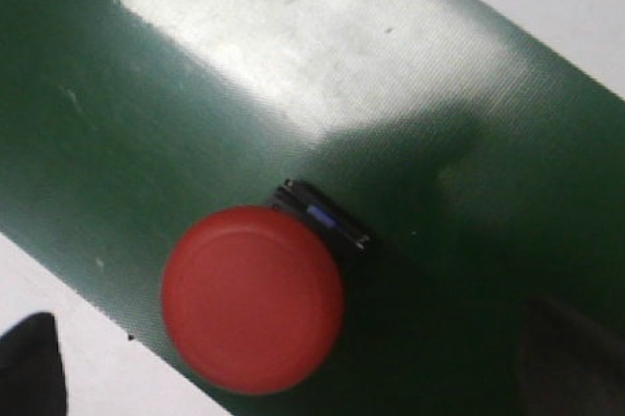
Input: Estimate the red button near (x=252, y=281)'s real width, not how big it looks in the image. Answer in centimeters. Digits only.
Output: 3.6
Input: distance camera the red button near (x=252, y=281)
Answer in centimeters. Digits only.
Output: 12.8
